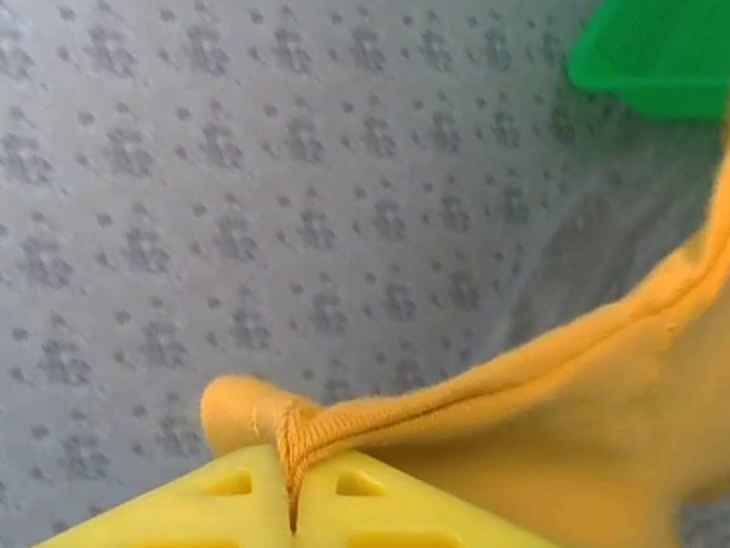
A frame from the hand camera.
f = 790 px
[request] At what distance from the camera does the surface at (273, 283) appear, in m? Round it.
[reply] approx. 0.75 meters
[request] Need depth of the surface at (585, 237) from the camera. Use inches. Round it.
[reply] approx. 34 inches
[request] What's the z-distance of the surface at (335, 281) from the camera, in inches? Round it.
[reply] approx. 31 inches
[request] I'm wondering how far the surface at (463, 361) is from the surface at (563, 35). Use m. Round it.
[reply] approx. 0.39 meters
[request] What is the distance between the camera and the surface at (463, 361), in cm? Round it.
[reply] approx. 88 centimeters
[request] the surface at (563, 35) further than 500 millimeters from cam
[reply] yes
